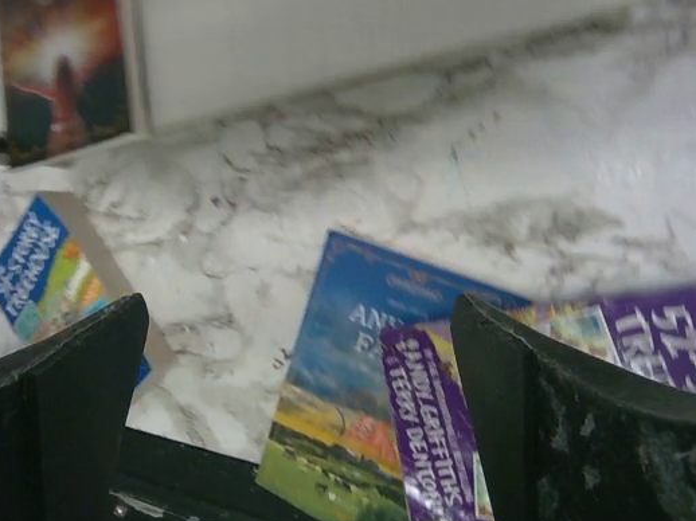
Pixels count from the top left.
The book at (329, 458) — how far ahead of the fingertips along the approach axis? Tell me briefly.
Around 0.045 m to go.

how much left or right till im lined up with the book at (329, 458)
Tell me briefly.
Approximately 0.015 m to the right.

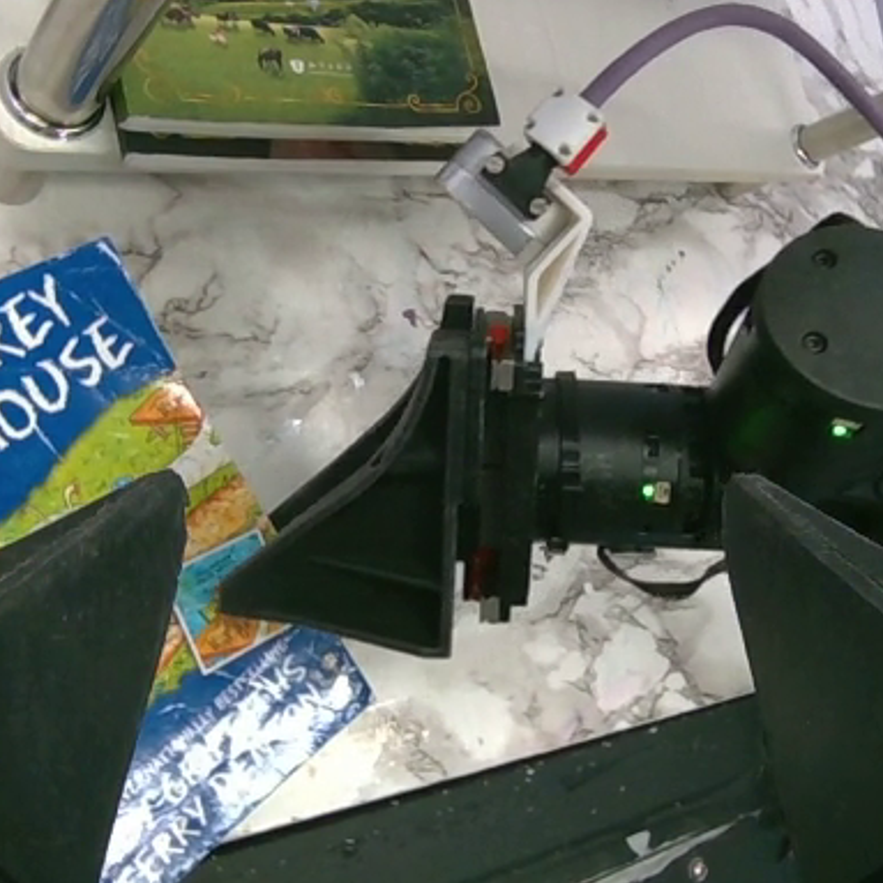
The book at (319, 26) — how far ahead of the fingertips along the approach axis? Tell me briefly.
Around 0.223 m to go.

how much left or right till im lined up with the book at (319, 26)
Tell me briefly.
Approximately 0.055 m to the left.

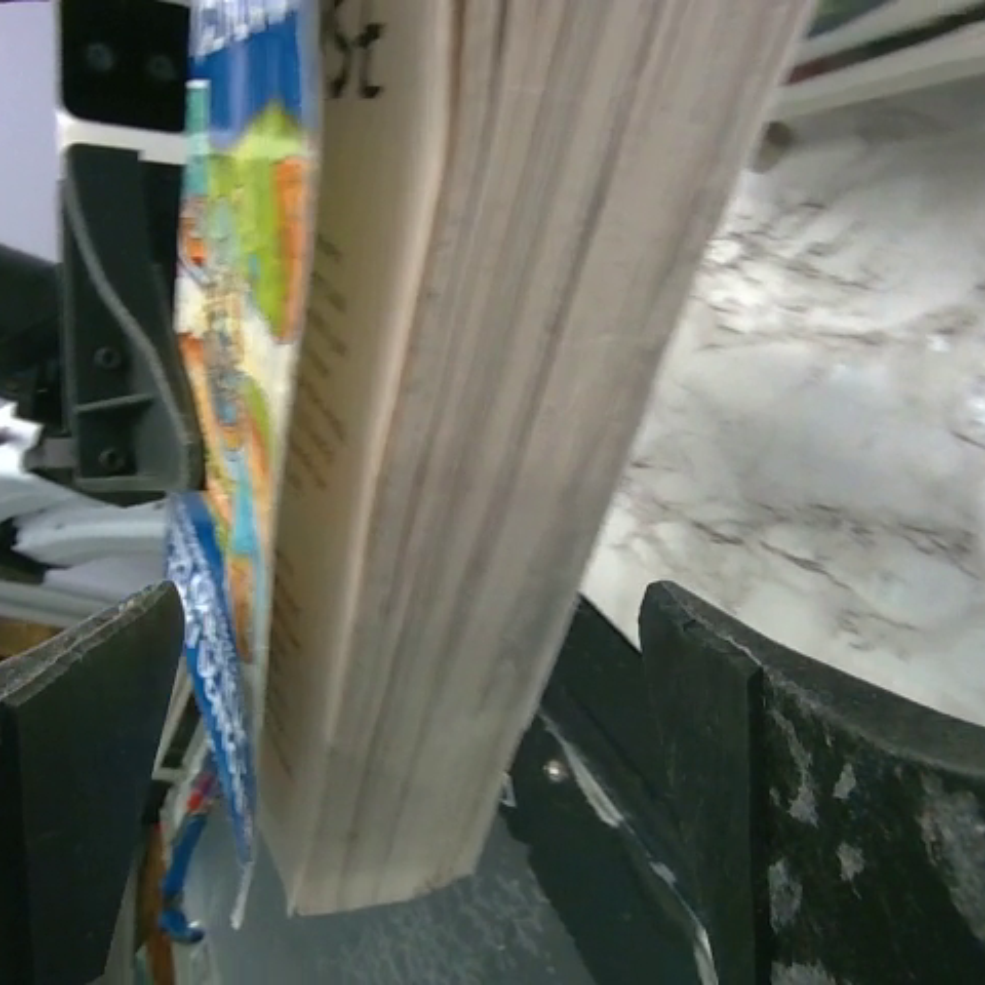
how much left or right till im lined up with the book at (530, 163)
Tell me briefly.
Approximately 0.015 m to the right.

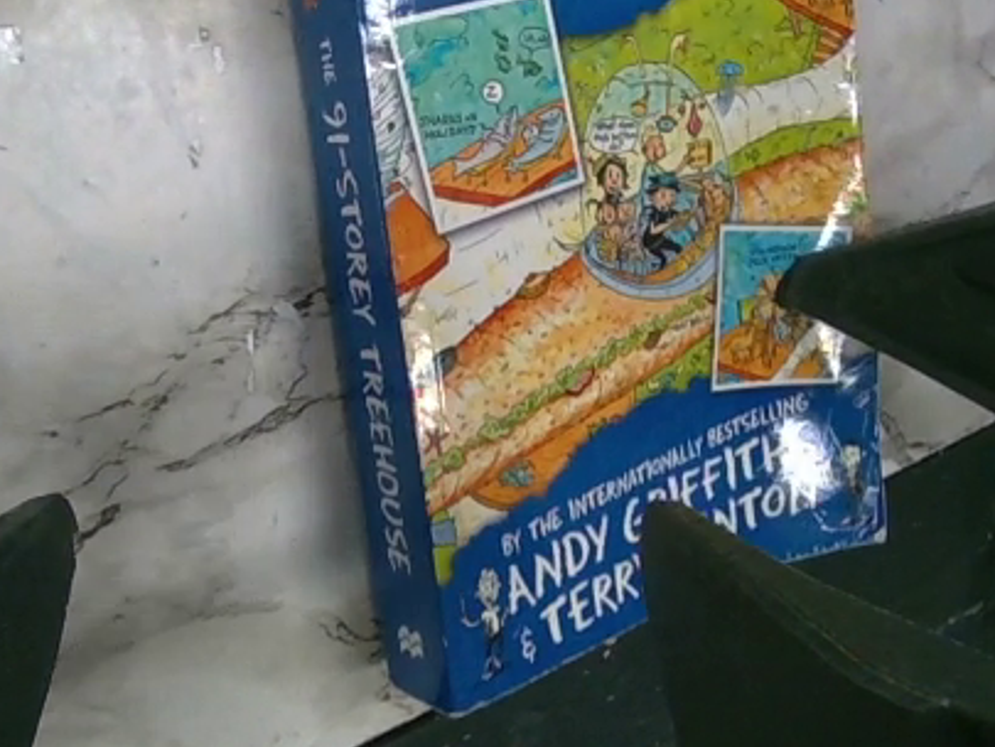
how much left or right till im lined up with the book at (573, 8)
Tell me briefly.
Approximately 0.041 m to the right.

